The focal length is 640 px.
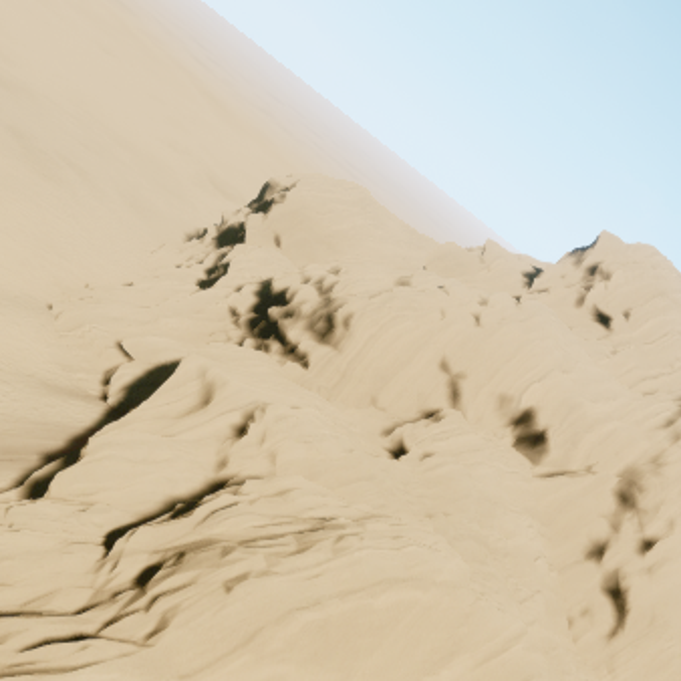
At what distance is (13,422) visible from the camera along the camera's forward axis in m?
32.5

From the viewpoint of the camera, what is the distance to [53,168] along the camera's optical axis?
215 feet

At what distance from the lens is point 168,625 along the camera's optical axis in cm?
1465

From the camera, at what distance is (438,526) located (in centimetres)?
2304

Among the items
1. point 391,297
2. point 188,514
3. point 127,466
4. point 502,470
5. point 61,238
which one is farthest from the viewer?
point 61,238

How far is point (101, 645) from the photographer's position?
1416 centimetres

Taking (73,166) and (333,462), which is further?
(73,166)

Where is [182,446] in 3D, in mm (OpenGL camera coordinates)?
(-5849, -4228, -25846)

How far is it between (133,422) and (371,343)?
11.8m

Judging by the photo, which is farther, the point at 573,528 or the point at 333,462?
the point at 573,528

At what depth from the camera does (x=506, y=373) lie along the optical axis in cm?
3164

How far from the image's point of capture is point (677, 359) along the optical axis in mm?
36861

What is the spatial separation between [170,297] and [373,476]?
30717mm

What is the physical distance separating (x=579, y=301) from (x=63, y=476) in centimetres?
3252

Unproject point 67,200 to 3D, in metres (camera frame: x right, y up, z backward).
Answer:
(-21.40, 10.56, -60.67)

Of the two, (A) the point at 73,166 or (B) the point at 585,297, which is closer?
(B) the point at 585,297

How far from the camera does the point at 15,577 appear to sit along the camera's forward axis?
17.7 metres

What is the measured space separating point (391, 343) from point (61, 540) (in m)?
18.8

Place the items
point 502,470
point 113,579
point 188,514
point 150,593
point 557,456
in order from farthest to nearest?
point 557,456
point 502,470
point 188,514
point 113,579
point 150,593

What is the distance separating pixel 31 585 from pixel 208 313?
96.2ft

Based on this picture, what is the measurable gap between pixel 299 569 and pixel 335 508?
4.39 m

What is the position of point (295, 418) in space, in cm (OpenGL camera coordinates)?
(-162, -314, -2560)

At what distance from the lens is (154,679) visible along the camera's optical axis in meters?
13.8
